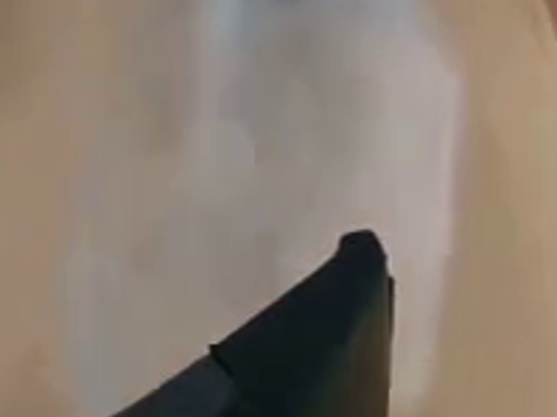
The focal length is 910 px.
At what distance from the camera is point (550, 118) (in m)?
0.464

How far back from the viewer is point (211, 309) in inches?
16.63

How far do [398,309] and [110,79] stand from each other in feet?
0.821

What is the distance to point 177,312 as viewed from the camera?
425 millimetres

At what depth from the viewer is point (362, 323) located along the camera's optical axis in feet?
0.279

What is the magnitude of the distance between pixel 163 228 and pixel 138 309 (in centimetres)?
4.9

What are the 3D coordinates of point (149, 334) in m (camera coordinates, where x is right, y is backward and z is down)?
(-0.052, -0.419, 0.053)

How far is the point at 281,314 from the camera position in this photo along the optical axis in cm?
8.6

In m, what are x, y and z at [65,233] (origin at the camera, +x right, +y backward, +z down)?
(-0.099, -0.474, 0.011)

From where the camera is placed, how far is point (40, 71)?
57.8 centimetres

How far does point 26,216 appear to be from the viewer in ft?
1.601

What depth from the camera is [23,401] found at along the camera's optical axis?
0.409 metres

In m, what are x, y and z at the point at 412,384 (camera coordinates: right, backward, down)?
(0.055, -0.371, 0.071)

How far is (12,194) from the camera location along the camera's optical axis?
0.502m
